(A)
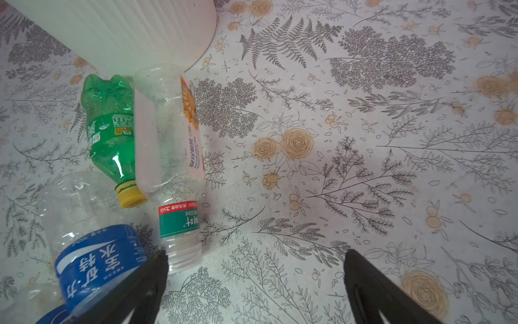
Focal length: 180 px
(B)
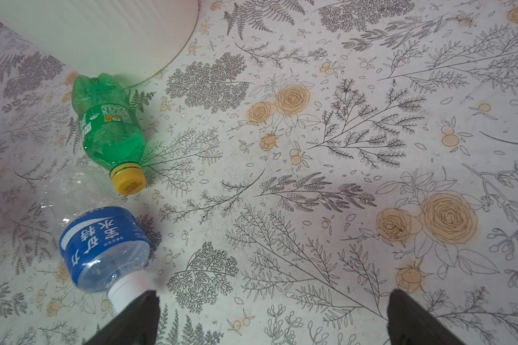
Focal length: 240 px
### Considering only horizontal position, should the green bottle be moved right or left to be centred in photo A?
right

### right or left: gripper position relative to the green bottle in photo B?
right

